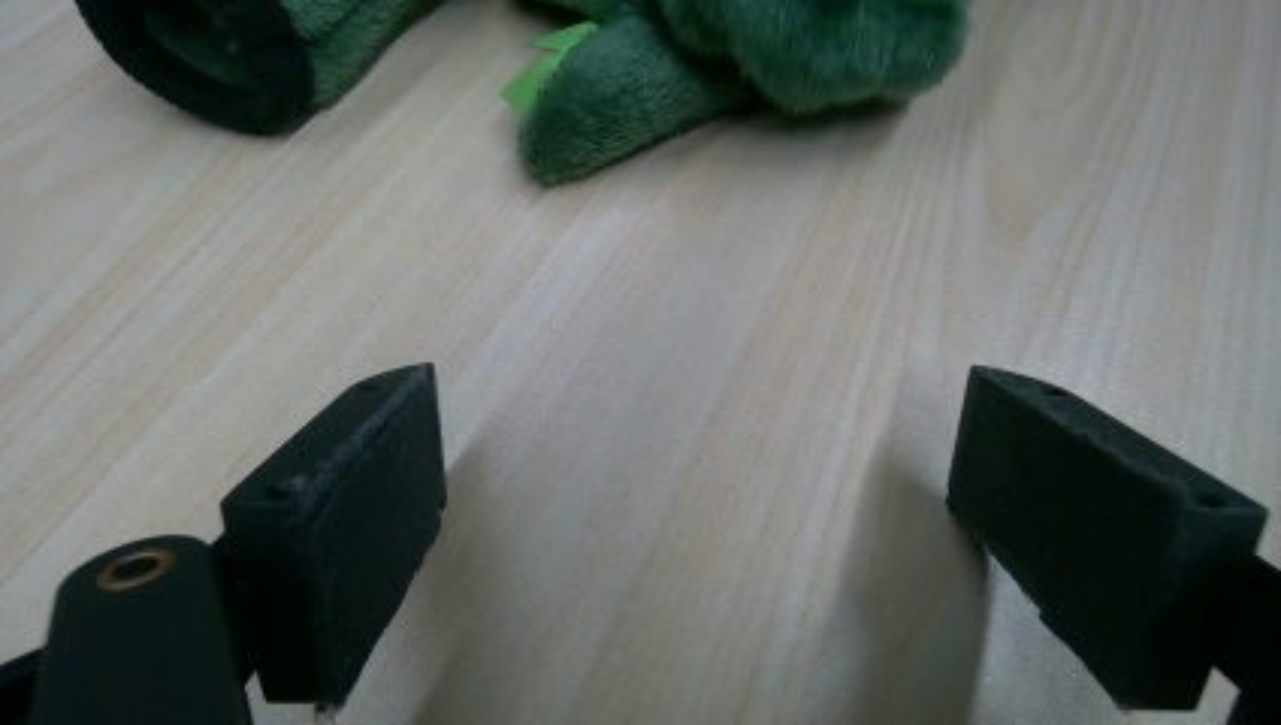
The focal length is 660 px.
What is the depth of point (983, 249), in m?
0.127
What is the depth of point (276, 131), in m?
0.140
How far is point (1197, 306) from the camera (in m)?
0.121
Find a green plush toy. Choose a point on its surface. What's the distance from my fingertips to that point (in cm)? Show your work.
Where the fingertips would meet: at (696, 406), depth: about 11.4 cm
Green plush toy: at (669, 64), depth: about 12.6 cm
Forward = object depth - fingertip depth = 12.6 - 11.4 = 1.2 cm
Right of the fingertips: about -0.4 cm
Down from the fingertips: about -6.5 cm
Straight-line distance = sqrt(forward^2 + right^2 + down^2) = sqrt(1.2^2 + (-0.4)^2 + (-6.5)^2) = 6.6 cm
